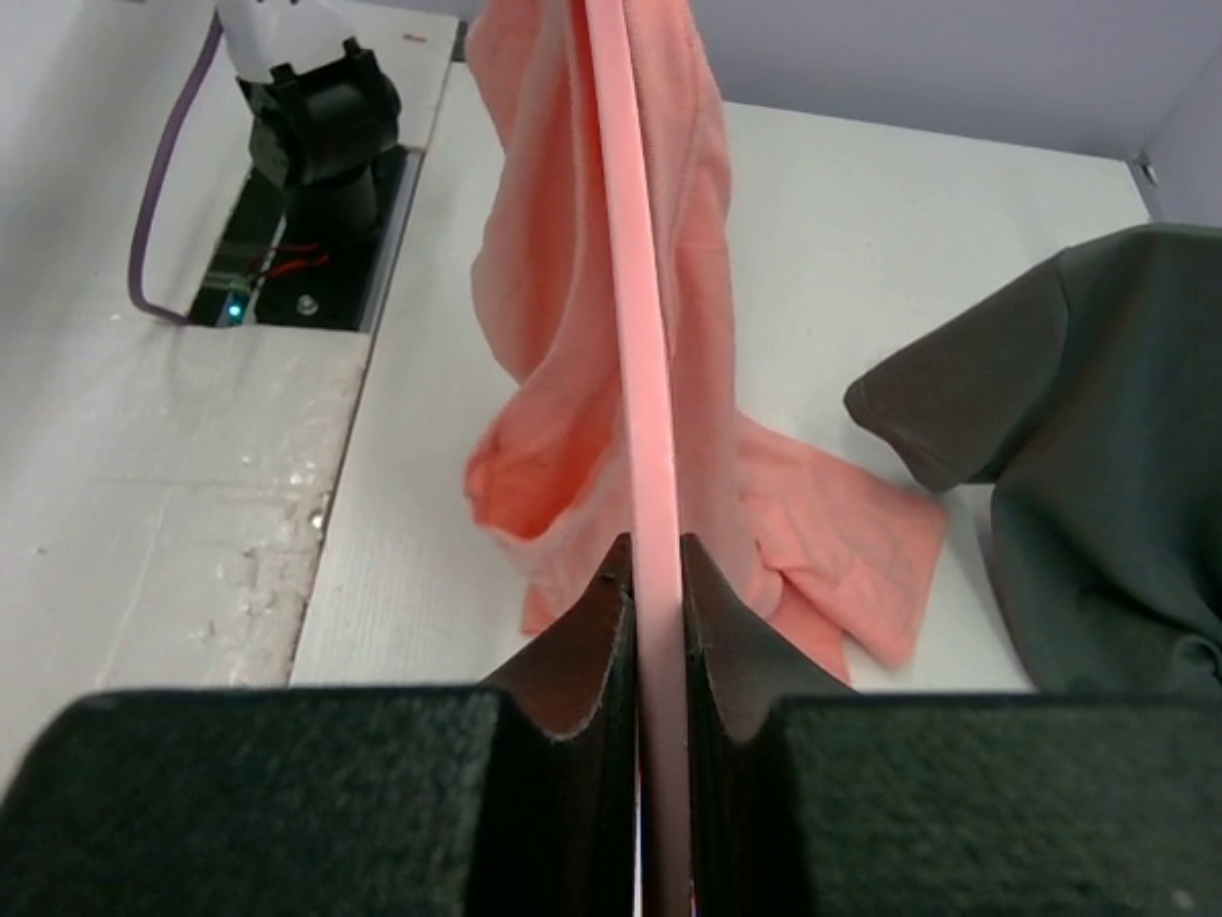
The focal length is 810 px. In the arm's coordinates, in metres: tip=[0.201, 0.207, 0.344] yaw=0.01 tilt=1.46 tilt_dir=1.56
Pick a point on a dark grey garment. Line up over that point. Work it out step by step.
Dark grey garment: at (1126, 389)
Spot straight below the gripper: (569, 813)
Gap right in the image ≈ 0.265 m
Gap up in the image ≈ 0.179 m
Image right, in the arm's axes = (cos(yaw), sin(yaw)) = (cos(0.01), sin(0.01)) = (1.000, 0.010)
Image up, in the arm's axes = (-sin(yaw), cos(yaw)) = (-0.010, 1.000)
Move = gap right × image right + gap up × image up = 0.265 × (1.000, 0.010) + 0.179 × (-0.010, 1.000) = (0.263, 0.182) m
Target = tip + move = (0.201, 0.207) + (0.263, 0.182) = (0.464, 0.389) m
Distance to move = √(0.263² + 0.182²) = 0.320 m
Already lined up (within 0.02 m)? 0.320 ≥ 0.02, so no
